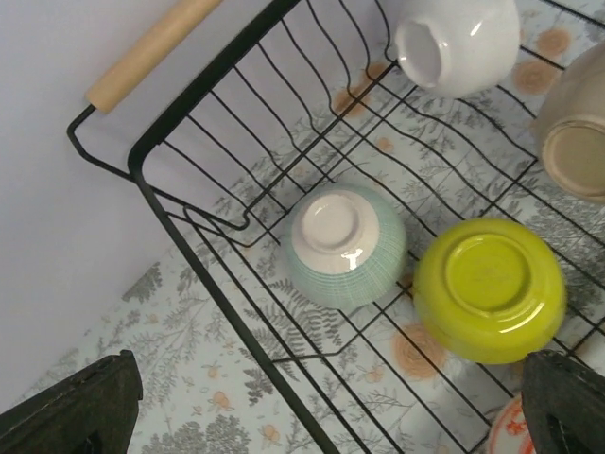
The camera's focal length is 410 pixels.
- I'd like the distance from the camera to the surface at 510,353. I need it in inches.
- 10.5 in
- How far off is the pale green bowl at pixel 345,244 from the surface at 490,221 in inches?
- 4.2 in
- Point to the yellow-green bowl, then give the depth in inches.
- 490,288, 10.8 in
